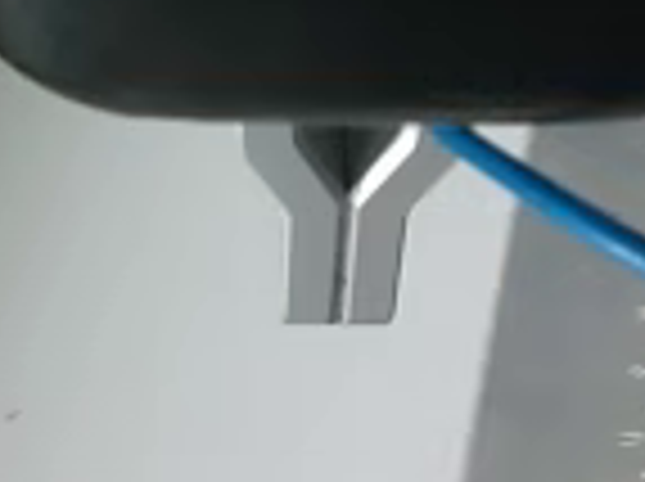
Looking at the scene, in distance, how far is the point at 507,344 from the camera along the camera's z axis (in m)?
0.425

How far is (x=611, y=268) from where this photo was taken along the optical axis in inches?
16.60

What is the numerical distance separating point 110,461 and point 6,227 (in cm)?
39.1

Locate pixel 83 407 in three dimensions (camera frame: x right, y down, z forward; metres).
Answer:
(-0.246, 0.172, 1.402)

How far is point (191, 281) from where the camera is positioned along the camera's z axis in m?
1.421

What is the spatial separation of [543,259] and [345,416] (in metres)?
0.819

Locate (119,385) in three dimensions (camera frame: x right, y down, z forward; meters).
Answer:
(-0.208, 0.148, 1.394)

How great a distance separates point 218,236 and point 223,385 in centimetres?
18.3

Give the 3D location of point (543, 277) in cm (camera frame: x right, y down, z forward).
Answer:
(6.9, 1.1, 43.2)

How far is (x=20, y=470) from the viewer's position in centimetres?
140.0

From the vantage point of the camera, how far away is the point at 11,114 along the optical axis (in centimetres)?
172.4

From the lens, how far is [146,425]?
4.428 ft

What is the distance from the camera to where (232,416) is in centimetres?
130.2

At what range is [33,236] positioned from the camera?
1.583 m

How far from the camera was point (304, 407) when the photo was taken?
1266mm
